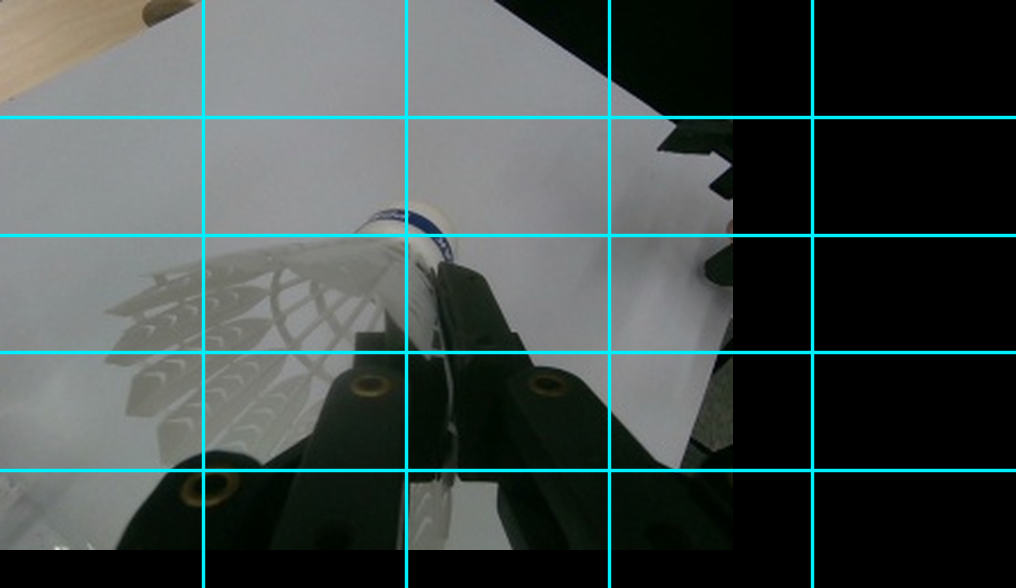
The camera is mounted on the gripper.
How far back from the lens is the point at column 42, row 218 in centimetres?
30.3 cm.
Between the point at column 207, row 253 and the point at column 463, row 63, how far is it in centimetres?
29.2 cm.
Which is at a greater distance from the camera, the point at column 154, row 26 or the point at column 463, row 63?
The point at column 463, row 63.
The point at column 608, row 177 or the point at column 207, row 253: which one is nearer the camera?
The point at column 207, row 253.
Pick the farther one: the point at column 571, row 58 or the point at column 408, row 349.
The point at column 571, row 58.
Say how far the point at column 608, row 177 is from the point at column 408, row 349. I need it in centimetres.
40.8 cm.
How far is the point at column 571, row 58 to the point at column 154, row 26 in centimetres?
38.1 cm.
